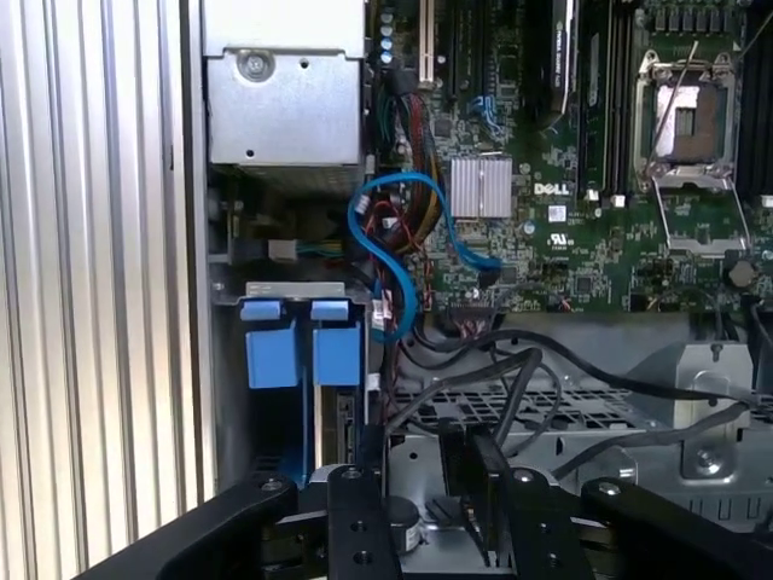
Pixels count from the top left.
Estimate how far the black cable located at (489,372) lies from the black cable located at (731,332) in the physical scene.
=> 20.0 centimeters
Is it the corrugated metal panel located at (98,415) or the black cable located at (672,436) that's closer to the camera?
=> The black cable
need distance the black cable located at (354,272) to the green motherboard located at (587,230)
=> 18.2 centimeters
